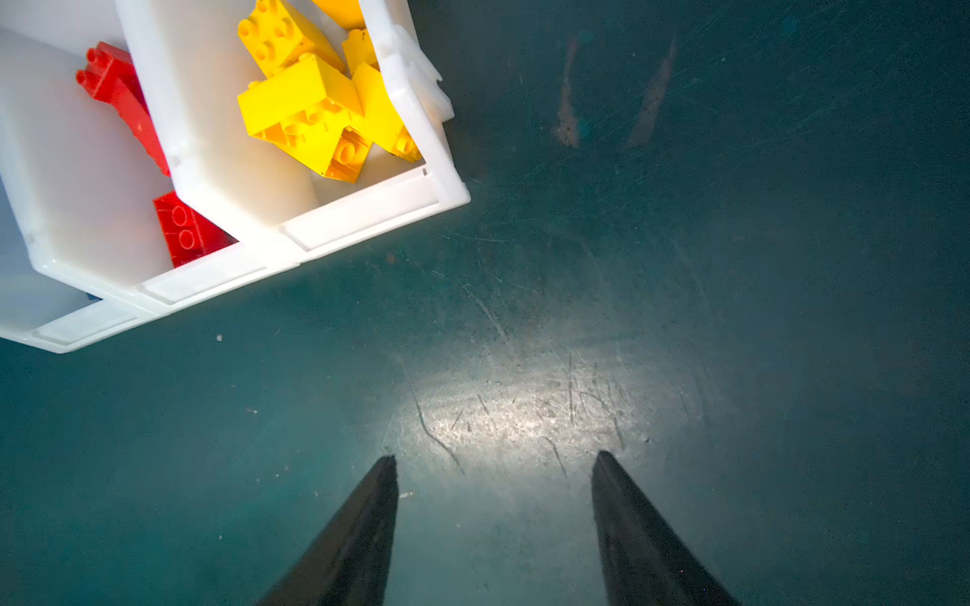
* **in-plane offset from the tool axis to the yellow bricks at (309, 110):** 8.7 cm left, 8.4 cm up
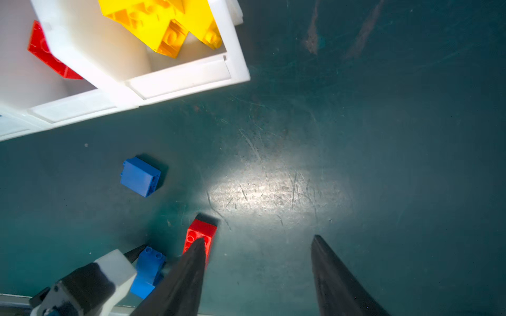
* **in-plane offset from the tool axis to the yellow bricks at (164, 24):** 7.2 cm left, 10.7 cm up
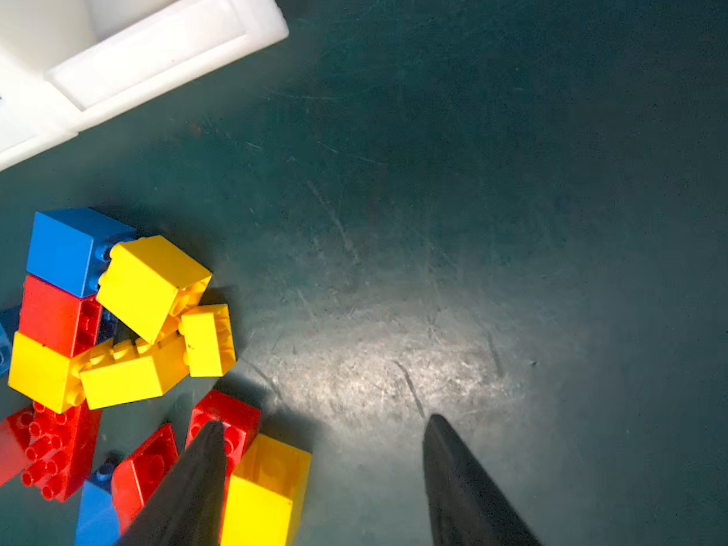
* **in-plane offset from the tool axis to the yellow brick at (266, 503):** 2.1 cm left, 10.5 cm down
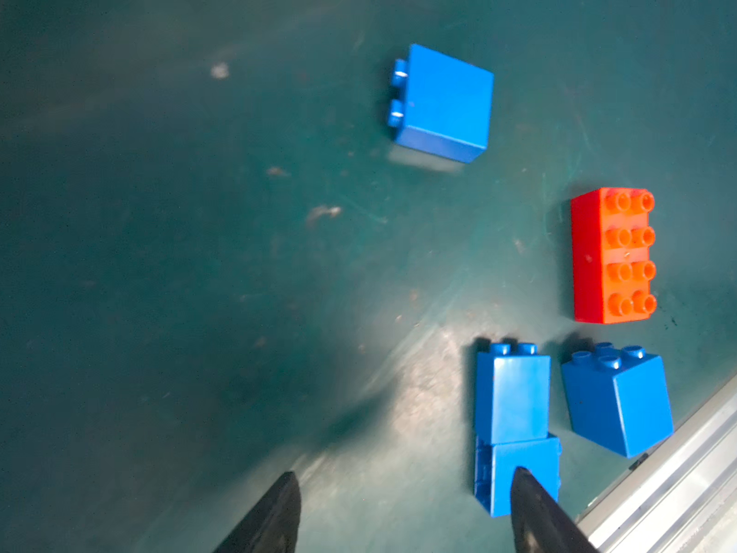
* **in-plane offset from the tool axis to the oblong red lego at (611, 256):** 10.7 cm right, 3.2 cm up
